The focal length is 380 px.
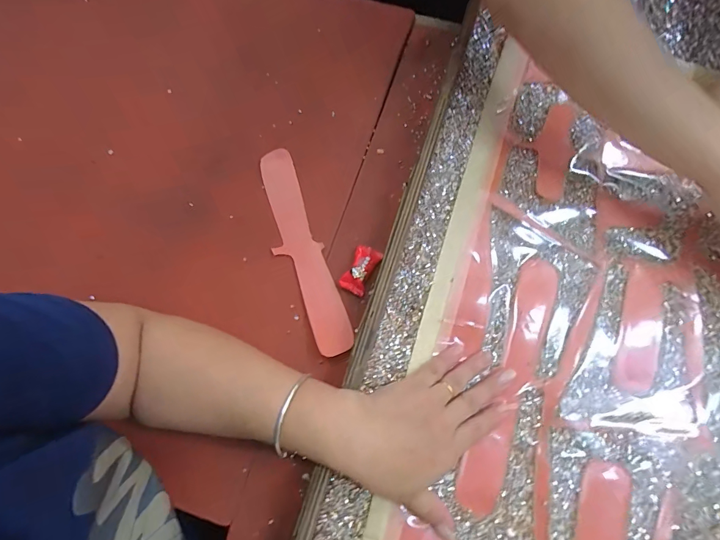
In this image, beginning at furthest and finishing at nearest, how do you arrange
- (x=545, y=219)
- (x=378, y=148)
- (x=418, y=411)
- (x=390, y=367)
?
(x=378, y=148) > (x=545, y=219) > (x=390, y=367) > (x=418, y=411)

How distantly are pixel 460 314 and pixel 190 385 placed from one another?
9.37 inches

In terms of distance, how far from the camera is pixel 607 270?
365mm

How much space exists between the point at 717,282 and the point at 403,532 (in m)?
0.37

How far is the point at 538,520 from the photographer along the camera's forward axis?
0.31m

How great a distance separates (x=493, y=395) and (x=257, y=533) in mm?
239

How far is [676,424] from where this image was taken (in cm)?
32.9

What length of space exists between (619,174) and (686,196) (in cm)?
6.7

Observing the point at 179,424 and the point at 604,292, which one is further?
the point at 604,292

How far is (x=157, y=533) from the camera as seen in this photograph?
26.4 cm

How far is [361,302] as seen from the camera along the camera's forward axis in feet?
1.23

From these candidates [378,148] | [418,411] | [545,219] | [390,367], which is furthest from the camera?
[378,148]

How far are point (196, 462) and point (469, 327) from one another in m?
0.28

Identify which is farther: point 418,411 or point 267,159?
point 267,159

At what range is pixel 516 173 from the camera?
0.40 metres

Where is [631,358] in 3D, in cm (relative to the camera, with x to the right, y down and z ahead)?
(24.7, 8.1, 34.5)

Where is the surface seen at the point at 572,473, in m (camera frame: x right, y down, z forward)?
(0.181, 0.173, 0.322)

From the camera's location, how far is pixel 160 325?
1.004 ft

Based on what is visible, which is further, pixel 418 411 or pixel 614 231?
pixel 614 231

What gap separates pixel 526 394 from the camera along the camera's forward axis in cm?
34.0

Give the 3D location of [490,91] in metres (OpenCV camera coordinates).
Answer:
(0.143, -0.195, 0.416)

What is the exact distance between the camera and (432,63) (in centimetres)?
44.5
